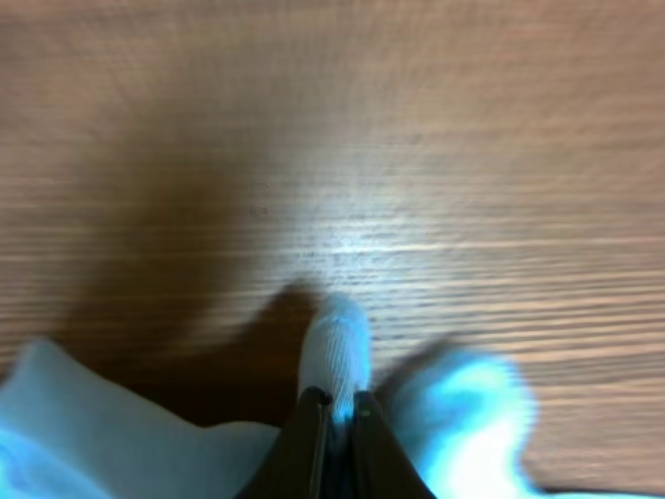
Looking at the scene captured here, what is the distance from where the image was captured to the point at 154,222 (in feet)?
0.489

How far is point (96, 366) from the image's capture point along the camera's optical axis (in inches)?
5.76

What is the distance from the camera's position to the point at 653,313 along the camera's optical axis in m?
0.173

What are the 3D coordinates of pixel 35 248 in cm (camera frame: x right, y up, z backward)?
(-9.5, 0.0, -14.4)

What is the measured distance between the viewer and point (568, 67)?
6.66 inches

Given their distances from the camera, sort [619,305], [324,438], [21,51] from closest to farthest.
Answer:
[324,438]
[21,51]
[619,305]

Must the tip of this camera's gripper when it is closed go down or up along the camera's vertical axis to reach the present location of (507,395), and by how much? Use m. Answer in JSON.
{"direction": "down", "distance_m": 0.019}

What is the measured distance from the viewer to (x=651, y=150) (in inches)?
6.85

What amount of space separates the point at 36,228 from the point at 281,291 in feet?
0.265

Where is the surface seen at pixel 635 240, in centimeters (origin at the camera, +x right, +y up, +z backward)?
(11.8, 0.3, -17.3)

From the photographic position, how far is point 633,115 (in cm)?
17.3

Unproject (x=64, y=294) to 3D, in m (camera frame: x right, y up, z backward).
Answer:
(-0.086, -0.015, -0.145)

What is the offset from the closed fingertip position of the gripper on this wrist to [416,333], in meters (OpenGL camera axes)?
(0.030, 0.004, -0.066)

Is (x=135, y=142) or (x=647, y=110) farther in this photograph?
(x=647, y=110)

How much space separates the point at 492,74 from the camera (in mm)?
165

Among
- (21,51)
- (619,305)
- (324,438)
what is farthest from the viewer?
(619,305)

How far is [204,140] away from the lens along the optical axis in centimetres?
15.1

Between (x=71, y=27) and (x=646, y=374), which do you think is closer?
(x=71, y=27)

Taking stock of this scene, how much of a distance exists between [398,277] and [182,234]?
75 mm

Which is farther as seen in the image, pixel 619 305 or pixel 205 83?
pixel 619 305

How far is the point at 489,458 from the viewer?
0.518 ft

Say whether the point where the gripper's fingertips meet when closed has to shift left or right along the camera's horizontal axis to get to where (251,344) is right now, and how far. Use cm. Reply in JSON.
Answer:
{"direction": "left", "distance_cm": 2.8}

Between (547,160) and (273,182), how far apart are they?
0.337ft

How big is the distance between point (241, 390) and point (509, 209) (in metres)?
0.115

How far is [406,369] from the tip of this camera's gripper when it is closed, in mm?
71

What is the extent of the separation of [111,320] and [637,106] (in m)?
0.209

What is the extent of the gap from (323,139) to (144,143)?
5.9 cm
